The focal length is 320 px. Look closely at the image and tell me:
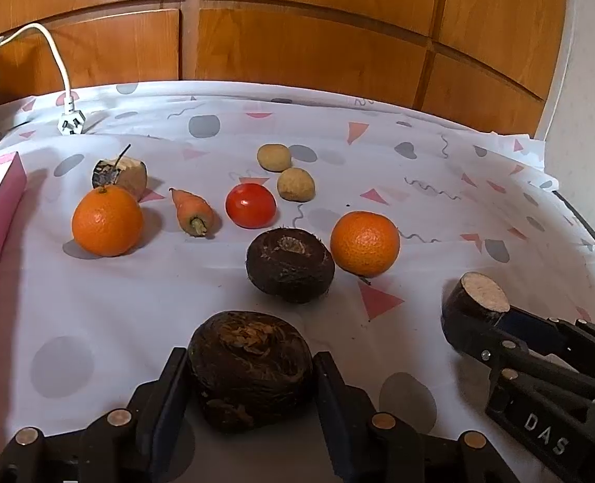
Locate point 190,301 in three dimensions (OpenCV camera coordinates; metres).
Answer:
(-0.050, 0.028, 0.142)

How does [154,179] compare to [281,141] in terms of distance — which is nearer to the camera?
[154,179]

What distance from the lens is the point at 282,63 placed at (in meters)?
0.426

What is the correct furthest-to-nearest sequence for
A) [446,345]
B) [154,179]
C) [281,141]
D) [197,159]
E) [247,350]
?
[281,141], [197,159], [154,179], [446,345], [247,350]

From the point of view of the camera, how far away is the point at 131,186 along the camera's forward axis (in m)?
0.187

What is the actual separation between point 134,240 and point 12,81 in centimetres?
45.0

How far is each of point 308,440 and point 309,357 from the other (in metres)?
0.031

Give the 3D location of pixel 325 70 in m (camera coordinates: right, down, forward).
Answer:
(0.051, -0.265, 0.446)

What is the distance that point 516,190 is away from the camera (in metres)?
0.408

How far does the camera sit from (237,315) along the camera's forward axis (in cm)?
11.3

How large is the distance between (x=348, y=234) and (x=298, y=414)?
9.6cm

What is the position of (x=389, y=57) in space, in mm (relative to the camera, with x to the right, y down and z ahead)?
(160, -301, 448)

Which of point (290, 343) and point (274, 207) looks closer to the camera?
point (290, 343)

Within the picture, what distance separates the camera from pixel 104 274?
140 mm

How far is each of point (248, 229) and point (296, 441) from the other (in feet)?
0.426

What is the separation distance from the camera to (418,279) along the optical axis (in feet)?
0.633

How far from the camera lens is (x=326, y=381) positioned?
96 millimetres

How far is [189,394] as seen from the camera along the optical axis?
0.098 metres

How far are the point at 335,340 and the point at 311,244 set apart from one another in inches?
1.94

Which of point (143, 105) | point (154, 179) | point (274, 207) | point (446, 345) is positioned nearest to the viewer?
point (446, 345)

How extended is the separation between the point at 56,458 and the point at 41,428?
0.044 m

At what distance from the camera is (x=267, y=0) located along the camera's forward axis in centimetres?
36.3
